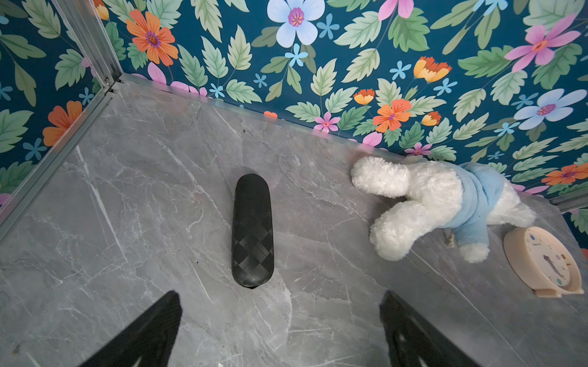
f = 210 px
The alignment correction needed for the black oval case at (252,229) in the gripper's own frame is 5 centimeters left and 10 centimeters down.
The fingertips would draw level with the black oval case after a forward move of 18 centimeters.
